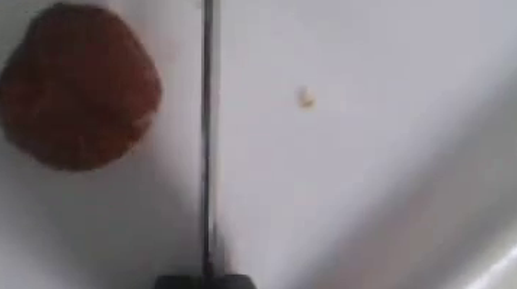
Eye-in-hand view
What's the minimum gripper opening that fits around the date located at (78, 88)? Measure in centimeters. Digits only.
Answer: 2.3
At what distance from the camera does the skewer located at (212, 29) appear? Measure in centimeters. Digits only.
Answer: 11.2
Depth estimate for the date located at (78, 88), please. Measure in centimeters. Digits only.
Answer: 10.2
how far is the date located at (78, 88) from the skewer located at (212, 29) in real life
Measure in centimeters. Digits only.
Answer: 2.4
